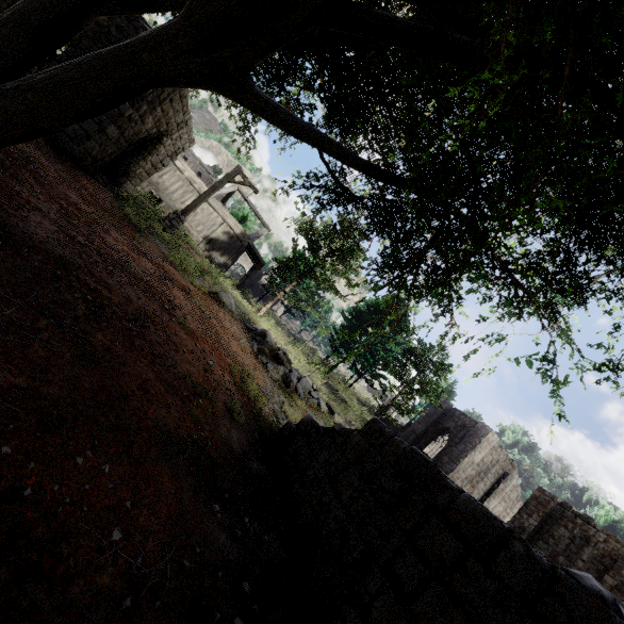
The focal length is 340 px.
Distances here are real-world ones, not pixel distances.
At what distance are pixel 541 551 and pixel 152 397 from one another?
24991 millimetres

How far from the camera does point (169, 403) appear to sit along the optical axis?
17.0ft

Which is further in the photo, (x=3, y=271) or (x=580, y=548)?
(x=580, y=548)

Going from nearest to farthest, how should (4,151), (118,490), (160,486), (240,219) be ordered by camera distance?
1. (118,490)
2. (160,486)
3. (4,151)
4. (240,219)

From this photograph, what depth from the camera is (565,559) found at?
18689 millimetres

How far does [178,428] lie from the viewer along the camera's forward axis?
4.92 m

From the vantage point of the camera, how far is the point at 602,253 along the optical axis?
2.98 meters

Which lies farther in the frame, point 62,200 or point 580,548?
point 580,548

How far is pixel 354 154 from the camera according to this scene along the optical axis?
12.8 ft

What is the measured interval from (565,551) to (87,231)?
27.1m

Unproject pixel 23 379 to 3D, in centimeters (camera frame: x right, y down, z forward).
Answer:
(-281, 66, 329)

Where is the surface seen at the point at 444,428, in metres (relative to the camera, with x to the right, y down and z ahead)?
(11.48, 10.14, 29.48)

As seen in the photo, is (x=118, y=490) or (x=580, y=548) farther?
(x=580, y=548)

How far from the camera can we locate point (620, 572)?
16742mm

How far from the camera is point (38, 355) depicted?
3741mm

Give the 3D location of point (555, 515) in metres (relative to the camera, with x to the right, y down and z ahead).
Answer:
(14.72, 12.37, 20.54)

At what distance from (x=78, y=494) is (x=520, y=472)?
275ft

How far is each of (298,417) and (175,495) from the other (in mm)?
6932

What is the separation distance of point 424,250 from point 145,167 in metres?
16.0

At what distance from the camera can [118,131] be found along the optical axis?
446 inches

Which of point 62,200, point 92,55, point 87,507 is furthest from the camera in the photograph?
point 62,200

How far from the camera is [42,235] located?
5818 millimetres

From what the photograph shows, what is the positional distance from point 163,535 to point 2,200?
6095 millimetres
